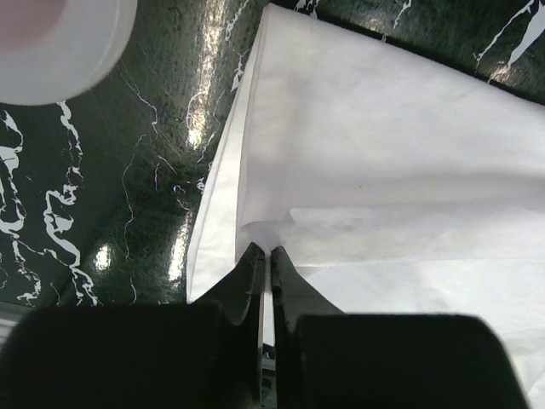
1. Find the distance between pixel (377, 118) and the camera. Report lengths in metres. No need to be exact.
0.19
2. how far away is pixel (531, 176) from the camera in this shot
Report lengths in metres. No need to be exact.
0.20
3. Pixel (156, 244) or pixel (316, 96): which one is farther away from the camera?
pixel (156, 244)
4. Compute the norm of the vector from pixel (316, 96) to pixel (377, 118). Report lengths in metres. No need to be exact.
0.04
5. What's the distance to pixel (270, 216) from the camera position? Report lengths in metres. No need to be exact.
0.23
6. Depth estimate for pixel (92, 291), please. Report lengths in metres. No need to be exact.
0.32
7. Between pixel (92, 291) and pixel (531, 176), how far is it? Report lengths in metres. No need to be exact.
0.37
